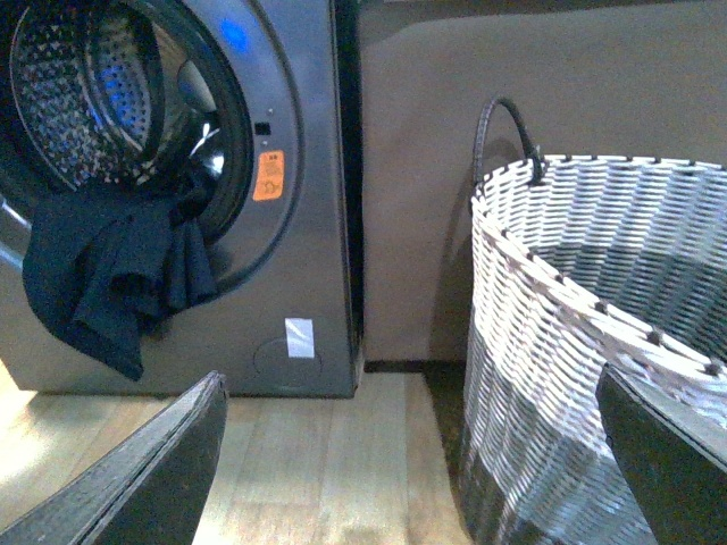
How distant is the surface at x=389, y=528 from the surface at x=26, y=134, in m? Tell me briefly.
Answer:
About 0.776 m, straight-line.
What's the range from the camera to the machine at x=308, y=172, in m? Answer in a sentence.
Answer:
It's about 0.548 m away.
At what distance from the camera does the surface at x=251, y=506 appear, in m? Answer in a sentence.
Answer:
It's 0.645 m away.
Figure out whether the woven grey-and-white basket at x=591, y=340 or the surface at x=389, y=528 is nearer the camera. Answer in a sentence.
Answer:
The woven grey-and-white basket at x=591, y=340 is the nearer one.
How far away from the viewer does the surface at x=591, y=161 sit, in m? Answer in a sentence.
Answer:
Its depth is about 0.509 m.
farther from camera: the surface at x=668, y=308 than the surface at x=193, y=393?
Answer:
Yes.
